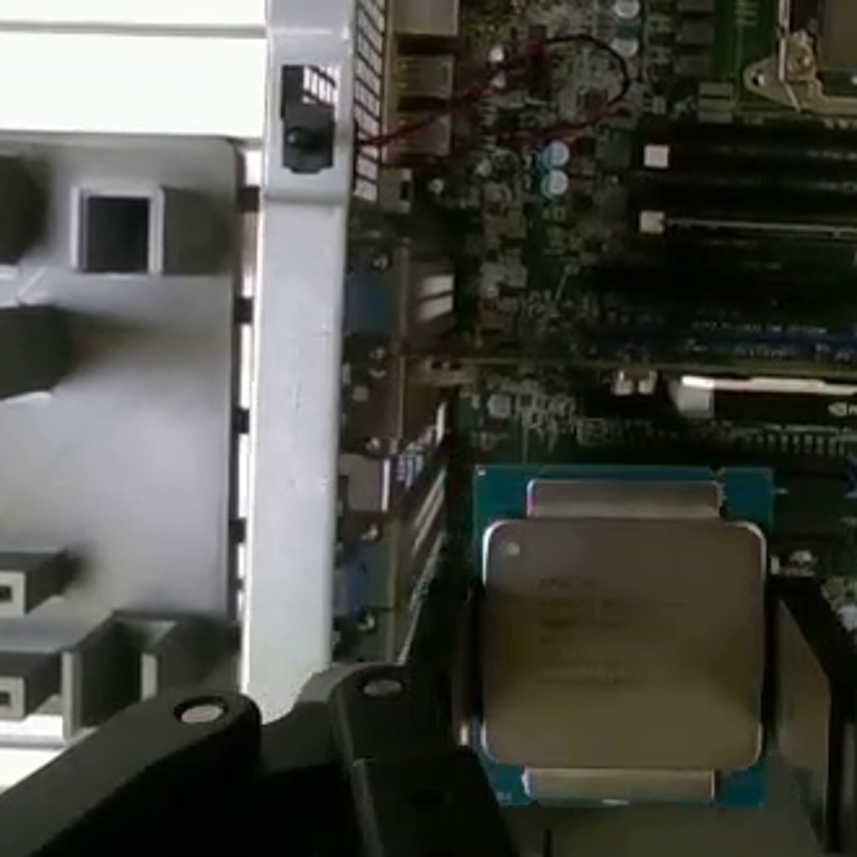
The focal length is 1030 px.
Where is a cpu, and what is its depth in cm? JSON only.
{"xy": [624, 634], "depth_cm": 15.6}
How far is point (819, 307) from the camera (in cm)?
33.9
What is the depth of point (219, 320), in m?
0.360
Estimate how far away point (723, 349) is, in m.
0.339
